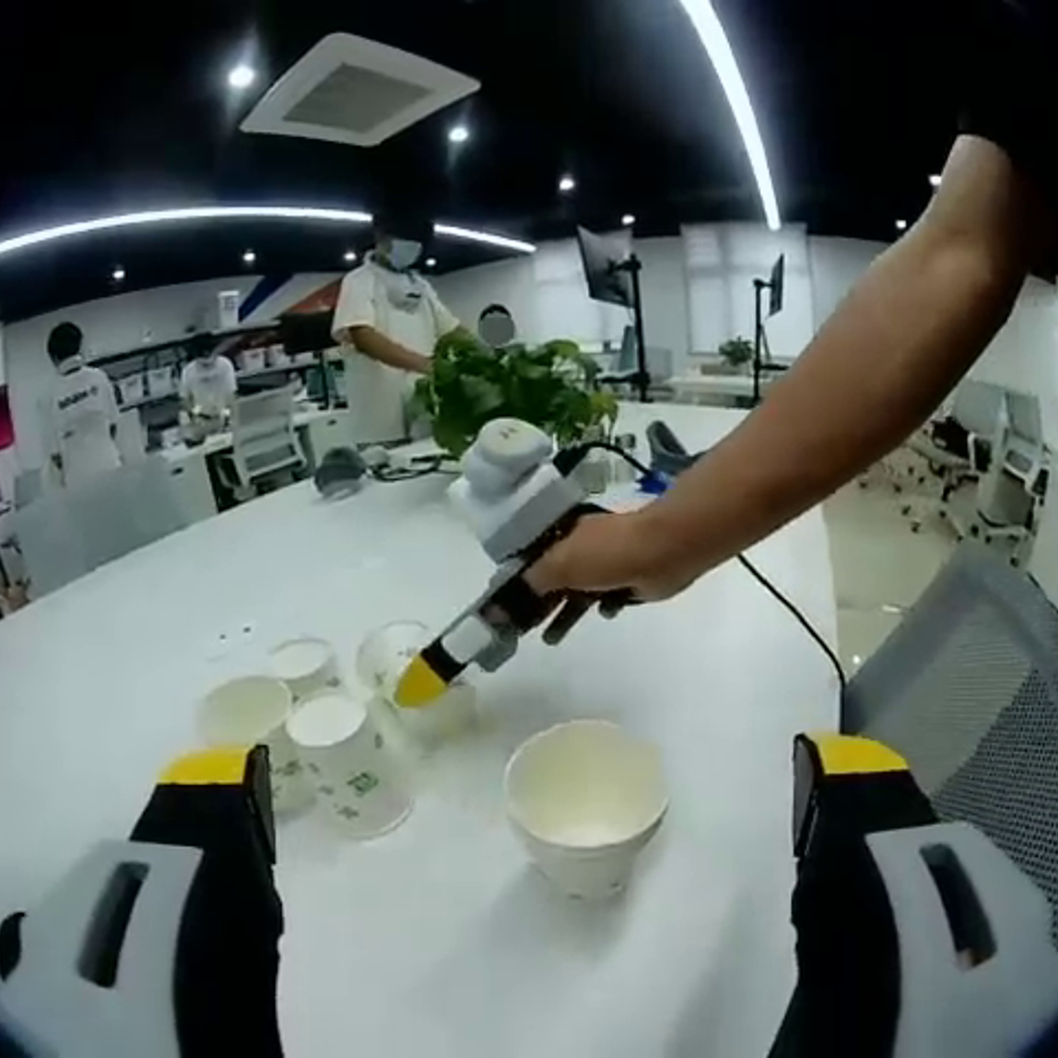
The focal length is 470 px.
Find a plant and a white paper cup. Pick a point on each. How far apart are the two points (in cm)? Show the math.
Plant: at (545, 384), depth: about 78.8 cm
White paper cup: at (589, 799), depth: about 19.6 cm
Gap in the image plane: about 38.0 cm
Depth gap = 78.8 - 19.6 = 59.2 cm
Straight-line distance = sqrt(gap in the image plane^2 + depth gap^2) = sqrt(38.0^2 + 59.2^2) = 70.3 cm
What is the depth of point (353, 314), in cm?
136.6
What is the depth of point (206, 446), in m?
2.391
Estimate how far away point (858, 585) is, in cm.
189.0
